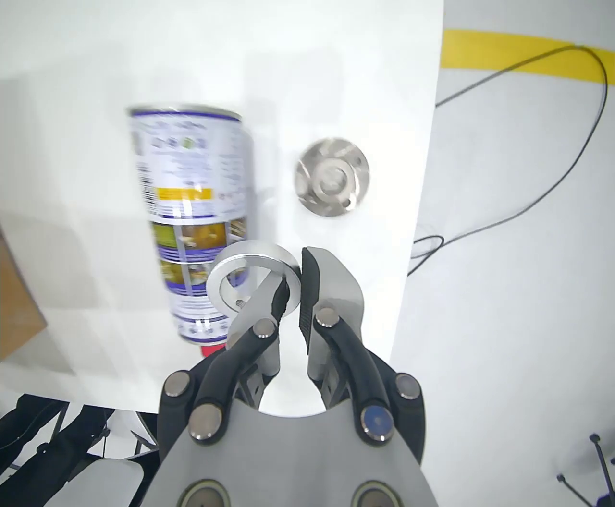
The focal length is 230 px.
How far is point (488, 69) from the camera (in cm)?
58.3
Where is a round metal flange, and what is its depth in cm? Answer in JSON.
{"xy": [333, 176], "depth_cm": 16.8}
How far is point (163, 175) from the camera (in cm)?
12.5
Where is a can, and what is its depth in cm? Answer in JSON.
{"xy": [191, 192], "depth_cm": 13.0}
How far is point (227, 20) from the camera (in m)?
0.141
